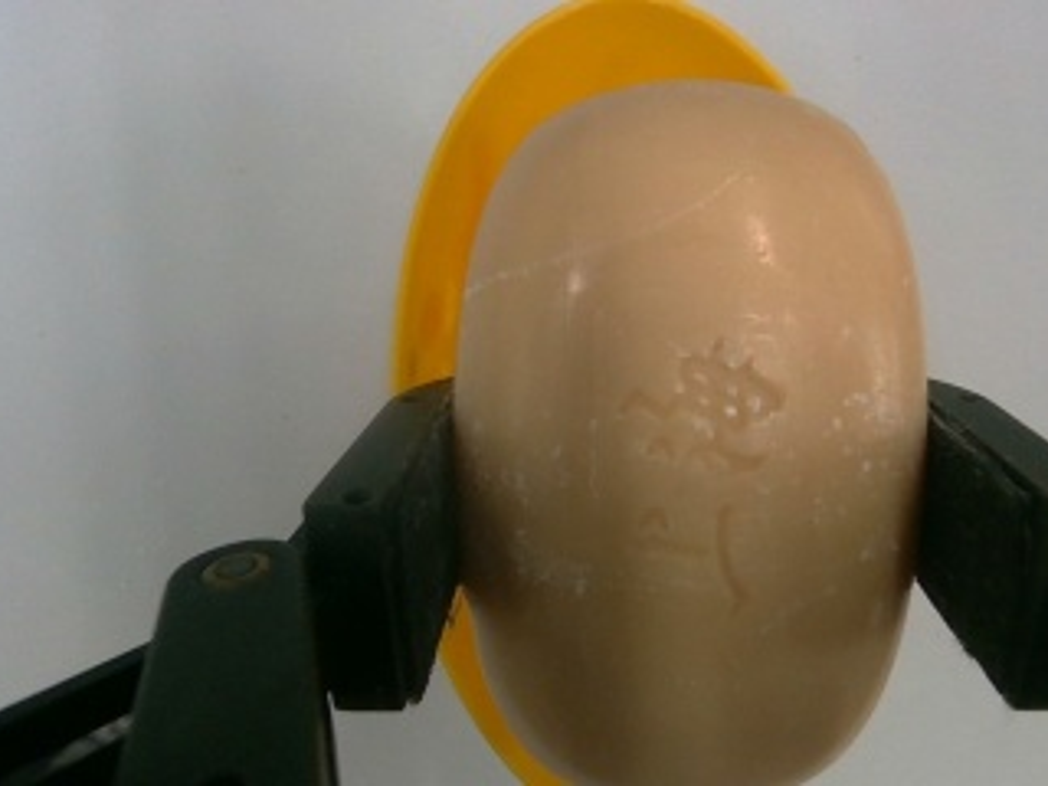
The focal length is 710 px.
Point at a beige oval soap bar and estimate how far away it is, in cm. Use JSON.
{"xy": [689, 365], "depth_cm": 7.4}
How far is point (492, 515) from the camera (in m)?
0.083
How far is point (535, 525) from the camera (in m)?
0.080
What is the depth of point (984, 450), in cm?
8.1
